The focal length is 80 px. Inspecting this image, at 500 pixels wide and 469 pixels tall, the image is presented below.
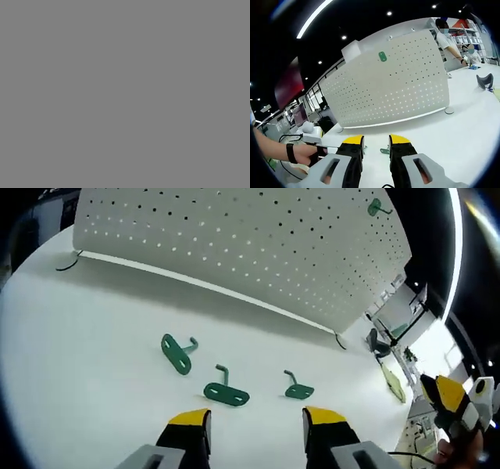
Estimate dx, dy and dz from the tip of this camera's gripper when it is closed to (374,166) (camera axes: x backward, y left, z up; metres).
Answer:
(-0.068, 0.018, -0.169)

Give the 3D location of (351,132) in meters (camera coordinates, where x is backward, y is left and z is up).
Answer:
(-0.468, 0.157, -0.224)

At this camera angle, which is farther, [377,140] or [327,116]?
[327,116]

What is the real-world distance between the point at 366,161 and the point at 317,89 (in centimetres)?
568.6

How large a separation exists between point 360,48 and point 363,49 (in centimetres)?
12.9

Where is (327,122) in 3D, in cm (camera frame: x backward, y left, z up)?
(-219.9, 156.2, -81.1)

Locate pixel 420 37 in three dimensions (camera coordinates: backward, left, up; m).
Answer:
(-0.234, -0.180, 0.238)

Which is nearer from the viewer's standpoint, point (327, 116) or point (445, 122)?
point (445, 122)

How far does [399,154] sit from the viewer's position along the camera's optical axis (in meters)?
0.06

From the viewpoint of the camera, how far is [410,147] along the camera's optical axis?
0.07m

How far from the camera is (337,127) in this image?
1.971 feet

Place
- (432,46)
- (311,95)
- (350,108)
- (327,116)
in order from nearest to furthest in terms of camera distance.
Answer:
(432,46)
(350,108)
(327,116)
(311,95)

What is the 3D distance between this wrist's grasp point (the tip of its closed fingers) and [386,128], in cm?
28.1

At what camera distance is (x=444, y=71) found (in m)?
0.25

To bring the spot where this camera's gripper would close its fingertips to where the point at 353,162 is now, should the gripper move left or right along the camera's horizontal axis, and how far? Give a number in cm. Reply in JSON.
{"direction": "left", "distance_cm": 2.9}

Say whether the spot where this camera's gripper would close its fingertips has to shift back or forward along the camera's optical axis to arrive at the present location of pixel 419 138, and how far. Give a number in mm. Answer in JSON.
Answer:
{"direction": "forward", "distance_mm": 110}

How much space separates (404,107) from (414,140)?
0.525ft

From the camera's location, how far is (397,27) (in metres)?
2.01

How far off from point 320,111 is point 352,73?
2.75 metres

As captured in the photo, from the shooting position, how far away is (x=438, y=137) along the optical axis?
0.19 m

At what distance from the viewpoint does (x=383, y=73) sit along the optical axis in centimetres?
33.6

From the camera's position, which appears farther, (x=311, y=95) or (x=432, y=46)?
(x=311, y=95)

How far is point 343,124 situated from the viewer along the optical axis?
1.782ft

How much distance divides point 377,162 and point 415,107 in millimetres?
281

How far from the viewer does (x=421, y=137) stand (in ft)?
0.78

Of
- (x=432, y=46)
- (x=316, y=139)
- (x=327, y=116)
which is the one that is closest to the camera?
(x=316, y=139)

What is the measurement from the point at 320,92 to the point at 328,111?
3058 millimetres
